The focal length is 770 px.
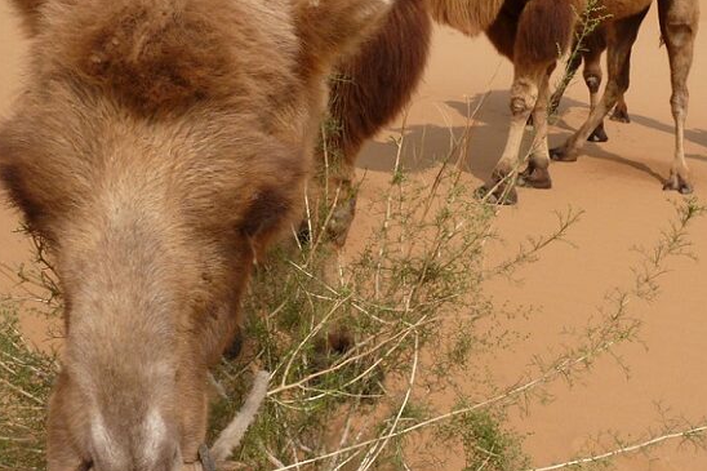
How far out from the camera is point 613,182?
861 cm

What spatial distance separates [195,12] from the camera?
2.12m

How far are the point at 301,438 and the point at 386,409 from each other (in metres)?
0.85

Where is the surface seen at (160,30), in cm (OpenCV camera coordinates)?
(-51, -54, 205)

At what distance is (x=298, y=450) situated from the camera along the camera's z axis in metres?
3.01

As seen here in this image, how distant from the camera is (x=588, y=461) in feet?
9.16

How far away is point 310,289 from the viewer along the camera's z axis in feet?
10.6

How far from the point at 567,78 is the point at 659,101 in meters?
11.7

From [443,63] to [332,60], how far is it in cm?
1493

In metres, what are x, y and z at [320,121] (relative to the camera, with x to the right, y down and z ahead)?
(-0.14, -0.47, 3.23)

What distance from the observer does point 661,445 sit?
13.4 ft

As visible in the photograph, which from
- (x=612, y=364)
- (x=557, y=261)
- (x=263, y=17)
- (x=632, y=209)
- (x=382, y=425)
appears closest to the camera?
(x=263, y=17)

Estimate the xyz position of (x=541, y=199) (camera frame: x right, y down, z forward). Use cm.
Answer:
(191, -37, 781)

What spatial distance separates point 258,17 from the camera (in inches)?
93.1

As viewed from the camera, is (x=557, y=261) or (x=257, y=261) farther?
(x=557, y=261)

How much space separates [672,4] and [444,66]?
8.23 metres

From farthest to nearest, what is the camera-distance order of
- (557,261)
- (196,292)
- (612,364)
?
(557,261) > (612,364) > (196,292)

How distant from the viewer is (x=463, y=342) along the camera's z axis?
3381 millimetres

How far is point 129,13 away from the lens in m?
2.07

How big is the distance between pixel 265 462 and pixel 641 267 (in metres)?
4.71

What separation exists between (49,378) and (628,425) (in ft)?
10.1

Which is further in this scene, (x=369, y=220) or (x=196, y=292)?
(x=369, y=220)

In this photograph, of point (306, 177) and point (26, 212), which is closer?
point (26, 212)
